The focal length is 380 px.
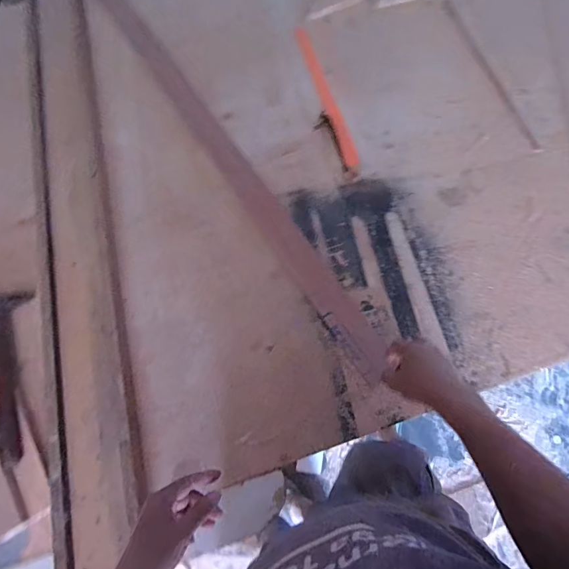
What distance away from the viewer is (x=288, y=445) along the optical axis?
62.5 cm

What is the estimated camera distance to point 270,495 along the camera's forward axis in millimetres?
607

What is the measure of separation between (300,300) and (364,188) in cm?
27.1

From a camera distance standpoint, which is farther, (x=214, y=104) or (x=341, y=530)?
(x=214, y=104)

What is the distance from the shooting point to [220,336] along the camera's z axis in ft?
2.234

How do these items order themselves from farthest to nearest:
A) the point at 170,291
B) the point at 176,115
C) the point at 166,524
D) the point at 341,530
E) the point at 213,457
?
the point at 176,115
the point at 170,291
the point at 213,457
the point at 166,524
the point at 341,530

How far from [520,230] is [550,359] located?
248 mm

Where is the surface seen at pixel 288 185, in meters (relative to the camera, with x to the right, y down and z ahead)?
(0.011, -0.207, 0.770)

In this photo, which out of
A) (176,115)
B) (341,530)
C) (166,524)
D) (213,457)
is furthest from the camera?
(176,115)

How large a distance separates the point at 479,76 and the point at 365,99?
274 millimetres

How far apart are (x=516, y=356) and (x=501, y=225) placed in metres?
0.253

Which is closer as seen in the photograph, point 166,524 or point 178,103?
point 166,524

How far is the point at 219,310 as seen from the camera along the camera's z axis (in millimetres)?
694

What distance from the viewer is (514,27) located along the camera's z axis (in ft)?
2.890

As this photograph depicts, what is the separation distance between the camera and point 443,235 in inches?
27.88

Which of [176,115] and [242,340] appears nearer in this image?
[242,340]

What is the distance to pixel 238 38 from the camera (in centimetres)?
88.4

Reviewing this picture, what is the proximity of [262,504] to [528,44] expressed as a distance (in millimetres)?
1165

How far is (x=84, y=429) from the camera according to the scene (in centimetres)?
62.6

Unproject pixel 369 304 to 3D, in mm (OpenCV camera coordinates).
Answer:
(157, 35, 680)

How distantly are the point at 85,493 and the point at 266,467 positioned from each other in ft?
0.891

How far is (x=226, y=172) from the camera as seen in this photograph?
77.7cm

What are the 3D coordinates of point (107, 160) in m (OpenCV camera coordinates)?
(-0.354, -0.254, 0.777)
